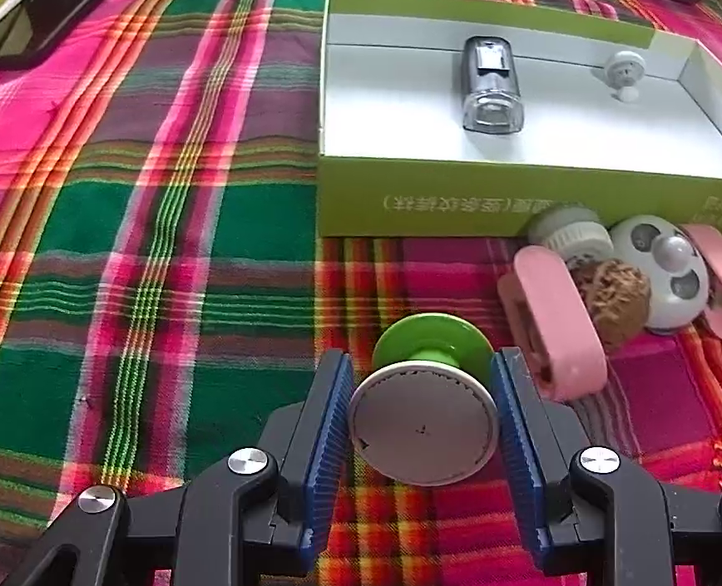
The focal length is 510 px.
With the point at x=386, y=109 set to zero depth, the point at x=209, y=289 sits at -6.0 cm.
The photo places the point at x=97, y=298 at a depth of 16.1 cm.
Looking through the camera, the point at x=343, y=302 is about 16.7 cm away.
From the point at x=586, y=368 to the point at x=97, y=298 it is 15.7 cm.
